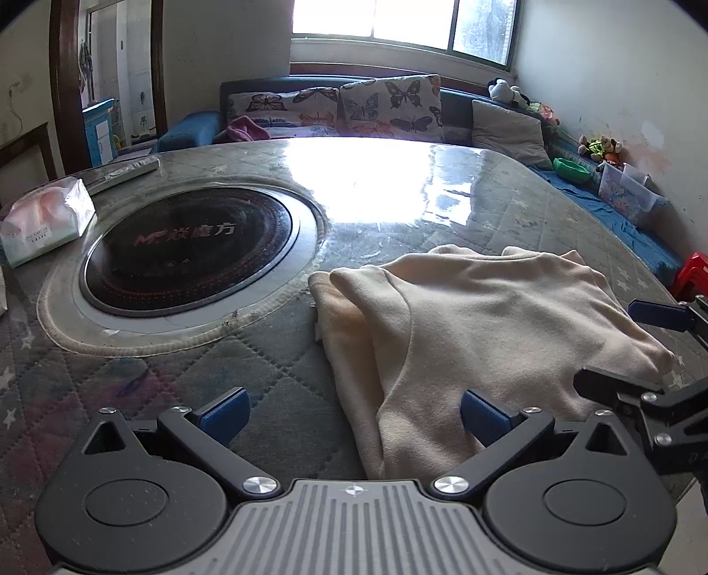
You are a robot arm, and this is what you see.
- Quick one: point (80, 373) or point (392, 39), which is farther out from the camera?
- point (392, 39)
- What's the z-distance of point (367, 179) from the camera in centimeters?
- about 40.6 centimeters
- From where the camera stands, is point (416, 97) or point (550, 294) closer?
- point (550, 294)
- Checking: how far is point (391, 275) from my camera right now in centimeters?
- about 21.5 centimeters
